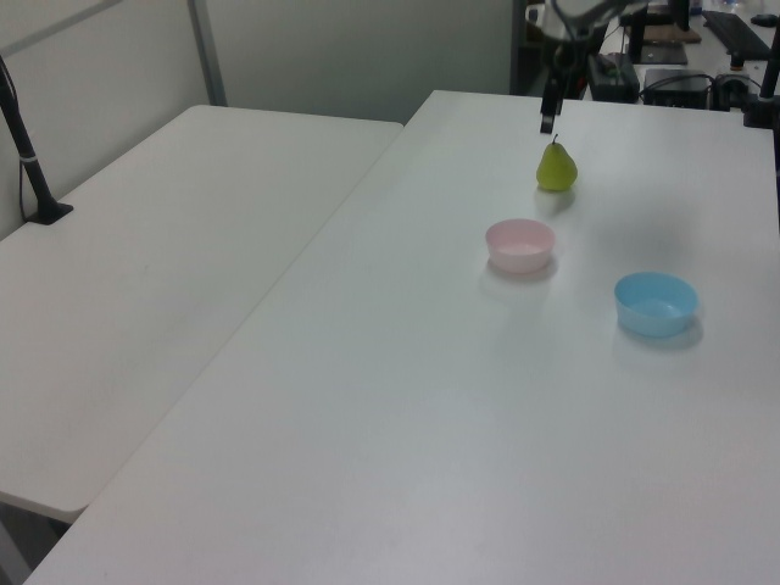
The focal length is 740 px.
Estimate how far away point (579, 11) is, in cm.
109.8
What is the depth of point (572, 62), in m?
1.273
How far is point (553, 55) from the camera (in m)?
1.271
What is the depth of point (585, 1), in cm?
108.4
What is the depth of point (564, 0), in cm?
110.3
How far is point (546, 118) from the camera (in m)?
1.317
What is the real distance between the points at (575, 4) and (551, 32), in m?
0.154
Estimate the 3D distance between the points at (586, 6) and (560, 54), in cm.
17.8
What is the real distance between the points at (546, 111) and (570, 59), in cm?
9.4
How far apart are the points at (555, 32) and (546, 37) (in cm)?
5.0
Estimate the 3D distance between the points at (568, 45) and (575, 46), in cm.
1.2
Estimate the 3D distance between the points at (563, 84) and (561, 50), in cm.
6.3
